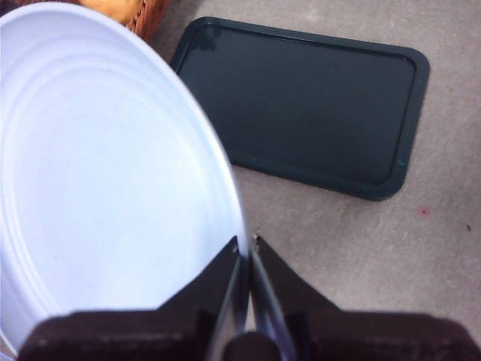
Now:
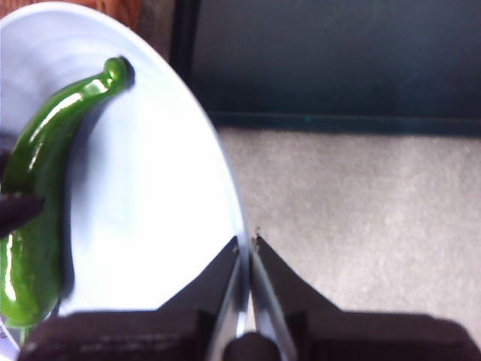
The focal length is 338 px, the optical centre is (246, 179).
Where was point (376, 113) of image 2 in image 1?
[298, 166]
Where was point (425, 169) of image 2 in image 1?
[321, 209]
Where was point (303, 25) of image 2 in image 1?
[262, 100]
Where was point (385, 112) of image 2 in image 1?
[303, 167]
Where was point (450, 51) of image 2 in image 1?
[347, 140]
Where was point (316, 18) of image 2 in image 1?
[271, 98]
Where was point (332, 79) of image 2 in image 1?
[274, 138]
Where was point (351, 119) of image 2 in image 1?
[281, 167]
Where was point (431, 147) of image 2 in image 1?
[327, 196]
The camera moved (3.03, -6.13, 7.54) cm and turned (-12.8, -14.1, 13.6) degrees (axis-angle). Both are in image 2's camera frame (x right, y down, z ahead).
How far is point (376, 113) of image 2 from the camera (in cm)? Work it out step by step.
Same point in image 1: (298, 166)
Lens distortion: small
Corrected for the turn = (298, 166) rotated by (12.8, 14.1, -13.6) degrees = (377, 61)
Shift in y = 61 − 113 = -52 px
Pixels from centre = 61 − 179 = -118 px
Depth = (focal length × move down − pixels from centre × move ahead) ÷ shift = (338 × (-6.13) − (-118) × 7.54) ÷ (-52) = (-2071.94 − (-889.72)) ÷ (-52) = -1182.22 ÷ (-52) = 22.7 cm
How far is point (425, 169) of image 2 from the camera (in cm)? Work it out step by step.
Same point in image 1: (321, 209)
Lens distortion: small
Corrected for the turn = (321, 209) rotated by (12.8, 14.1, -13.6) degrees = (413, 101)
Shift in y = 101 − 169 = -68 px
Pixels from centre = 101 − 179 = -78 px
Depth = (focal length × move down − pixels from centre × move ahead) ÷ shift = (338 × (-6.13) − (-78) × 7.54) ÷ (-68) = (-2071.94 − (-588.12)) ÷ (-68) = -1483.82 ÷ (-68) = 21.8 cm
